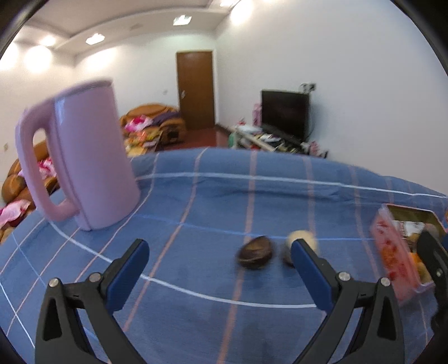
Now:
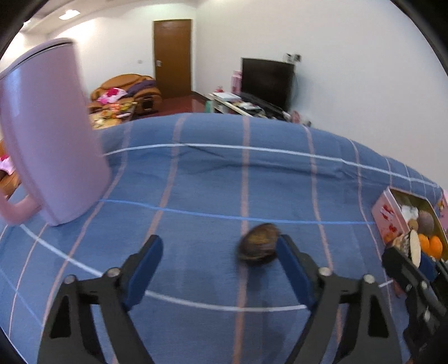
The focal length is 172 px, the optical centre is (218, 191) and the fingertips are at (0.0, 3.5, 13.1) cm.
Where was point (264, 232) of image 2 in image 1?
[258, 242]
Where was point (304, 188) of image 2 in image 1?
[302, 209]
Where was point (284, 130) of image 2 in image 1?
[287, 161]
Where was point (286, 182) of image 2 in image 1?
[286, 205]
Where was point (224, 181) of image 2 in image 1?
[233, 204]
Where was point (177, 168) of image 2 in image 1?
[195, 193]
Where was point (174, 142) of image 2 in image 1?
[194, 171]
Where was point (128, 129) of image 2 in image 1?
[155, 159]
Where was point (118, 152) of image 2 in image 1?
[147, 178]
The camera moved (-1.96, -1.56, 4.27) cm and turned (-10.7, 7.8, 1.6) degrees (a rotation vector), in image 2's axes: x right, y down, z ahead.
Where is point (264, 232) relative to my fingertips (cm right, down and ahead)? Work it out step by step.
Same point in image 1: (258, 242)
Lens distortion: small
With the camera's turn undone = (258, 242) rotated by (10.7, -7.8, -1.6) degrees = (234, 207)
Disparity in x = 234 - 264 = -30 px
Pixels from centre = 234 - 218 = 16 px
Depth = (focal length * move right - pixels from centre * move ahead) / disparity = (172 * (-1.96) - 16 * 4.27) / (-30) = (-337.12 - 68.32) / (-30) = -405.44 / (-30) = 13.5 cm
Right of the camera ~ 3.7 cm
Down from the camera ~ 3.4 cm
From the fingertips = (right, down, depth) - fingertips = (3.7, 3.4, 13.5) - (0.0, 3.5, 13.1) = (3.7, -0.1, 0.4) cm
Would the fingertips close on that exact spot? maybe
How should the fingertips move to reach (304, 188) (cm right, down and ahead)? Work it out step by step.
Same point in image 1: (302, 209)
Lens distortion: small
With the camera's turn undone = (302, 209) rotated by (10.7, -7.8, -1.6) degrees = (275, 175)
Disparity in x = 275 - 304 = -29 px
Pixels from centre = 275 - 218 = 57 px
Depth = (focal length * move right - pixels from centre * move ahead) / disparity = (172 * (-1.96) - 57 * 4.27) / (-29) = (-337.12 - 243.39) / (-29) = -580.51 / (-29) = 20.0 cm
Right of the camera ~ 11.0 cm
Down from the camera ~ -0.5 cm
From the fingertips = (right, down, depth) - fingertips = (11.0, -0.5, 20.0) - (0.0, 3.5, 13.1) = (11.0, -4.0, 6.9) cm
Would the fingertips close on that exact spot? no
